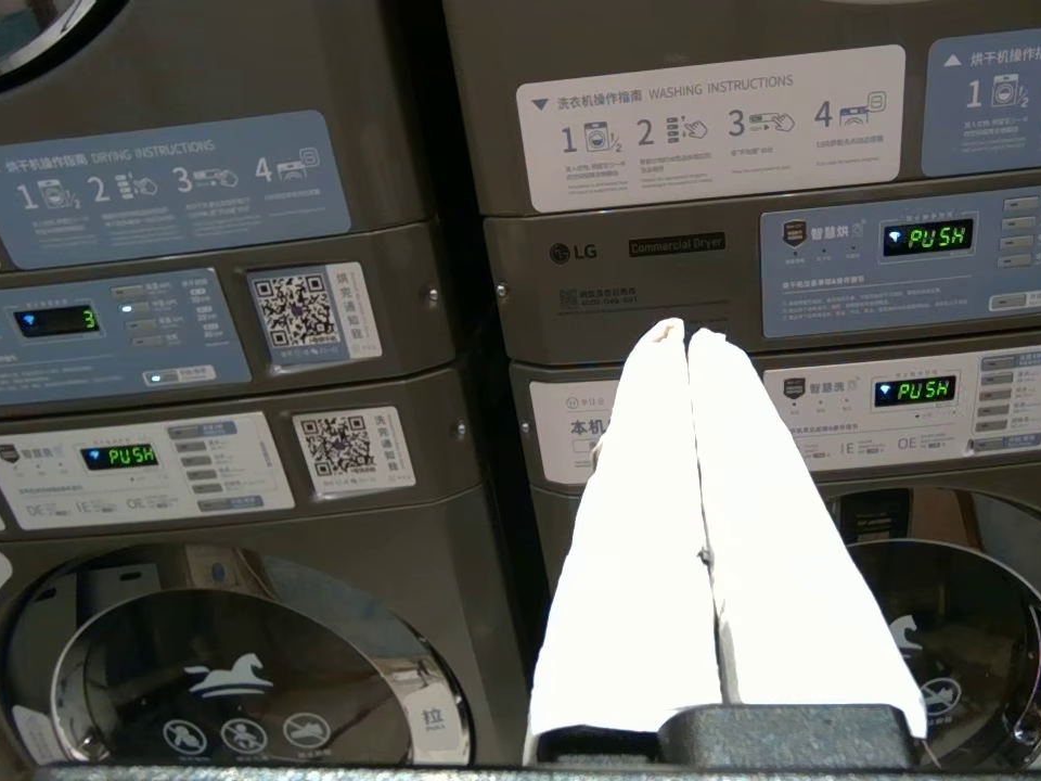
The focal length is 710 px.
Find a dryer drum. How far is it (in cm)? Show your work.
Location: (232, 660)
Edges: (8, 652), (437, 656)
Span in the image = √((437 - 8)² + (656 - 652)²) = 429 px
Real span ≈ 49.5 cm
Depth = focal length · real span / span in the image = 710 · 49.5 / 429 = 81.9 cm
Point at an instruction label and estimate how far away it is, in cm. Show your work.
Location: (781, 123)
Edges: (524, 150), (902, 111)
Span in the image = √((902 - 524)² + (150 - 111)²) = 380 px
Real span ≈ 28.6 cm
Depth = focal length · real span / span in the image = 710 · 28.6 / 380 = 53.4 cm
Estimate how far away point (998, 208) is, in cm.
55.4
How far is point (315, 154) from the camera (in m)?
0.562
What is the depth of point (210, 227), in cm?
58.0
